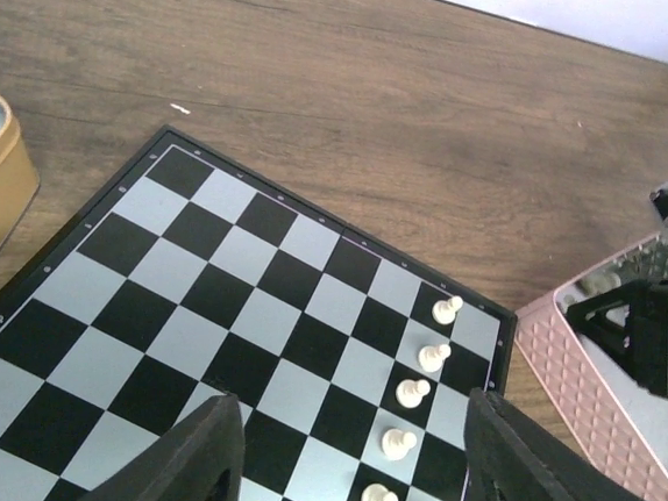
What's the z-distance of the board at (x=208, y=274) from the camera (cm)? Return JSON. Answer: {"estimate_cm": 27.1}
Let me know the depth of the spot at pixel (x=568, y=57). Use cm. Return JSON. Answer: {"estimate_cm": 57.3}
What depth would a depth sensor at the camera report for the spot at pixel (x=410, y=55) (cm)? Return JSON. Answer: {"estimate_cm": 46.8}
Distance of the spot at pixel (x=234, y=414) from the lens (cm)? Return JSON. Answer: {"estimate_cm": 9.1}
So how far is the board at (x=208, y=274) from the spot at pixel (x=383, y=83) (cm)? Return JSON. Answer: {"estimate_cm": 26.6}
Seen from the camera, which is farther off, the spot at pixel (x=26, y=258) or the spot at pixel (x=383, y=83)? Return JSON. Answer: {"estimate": "spot at pixel (x=383, y=83)"}
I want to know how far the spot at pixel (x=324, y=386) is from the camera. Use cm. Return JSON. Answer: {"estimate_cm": 25.9}
